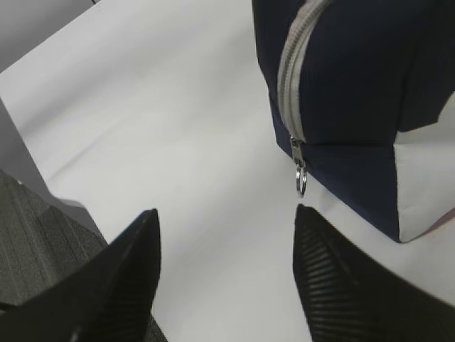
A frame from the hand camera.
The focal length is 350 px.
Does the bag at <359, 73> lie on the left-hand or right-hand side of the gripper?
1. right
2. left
1

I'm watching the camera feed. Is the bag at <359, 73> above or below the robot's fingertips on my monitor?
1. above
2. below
1

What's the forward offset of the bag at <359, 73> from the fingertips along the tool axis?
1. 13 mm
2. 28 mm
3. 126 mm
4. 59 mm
4

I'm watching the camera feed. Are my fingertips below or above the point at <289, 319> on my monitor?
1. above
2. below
1

